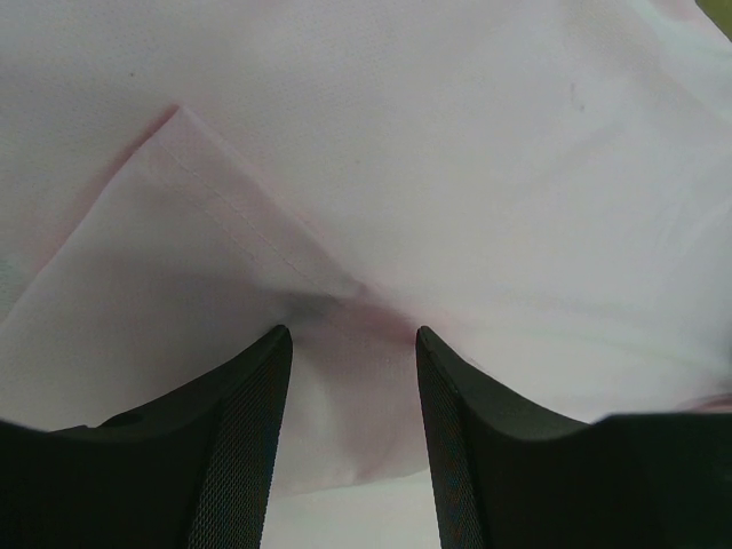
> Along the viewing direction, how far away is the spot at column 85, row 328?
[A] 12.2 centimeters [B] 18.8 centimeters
A
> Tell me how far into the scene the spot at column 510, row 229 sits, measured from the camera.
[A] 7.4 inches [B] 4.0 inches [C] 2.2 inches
A
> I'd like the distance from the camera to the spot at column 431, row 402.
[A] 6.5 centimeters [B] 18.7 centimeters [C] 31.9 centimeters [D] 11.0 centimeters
D
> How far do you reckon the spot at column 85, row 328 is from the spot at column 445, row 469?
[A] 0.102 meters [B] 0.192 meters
A
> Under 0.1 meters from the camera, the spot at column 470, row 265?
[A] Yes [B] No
B
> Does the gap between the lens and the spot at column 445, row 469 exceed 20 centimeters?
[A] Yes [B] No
B
